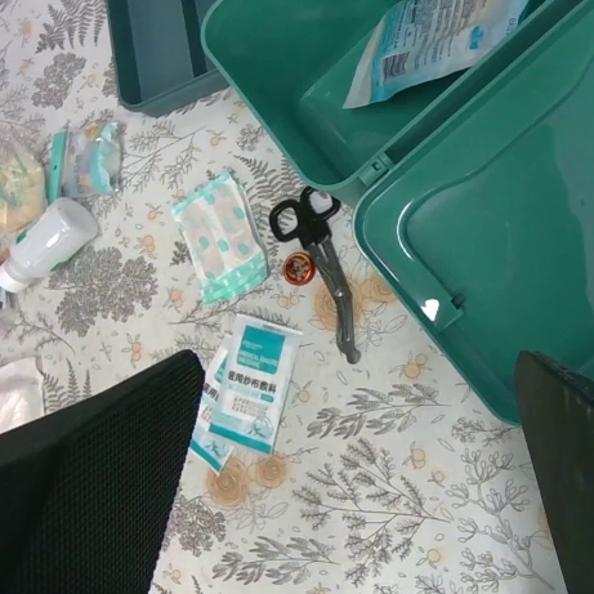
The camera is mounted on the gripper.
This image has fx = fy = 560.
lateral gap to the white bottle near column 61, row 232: Left by 263 mm.
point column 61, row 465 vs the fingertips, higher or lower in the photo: Lower.
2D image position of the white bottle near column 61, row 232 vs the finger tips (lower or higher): Higher.
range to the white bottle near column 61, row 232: 487 mm.
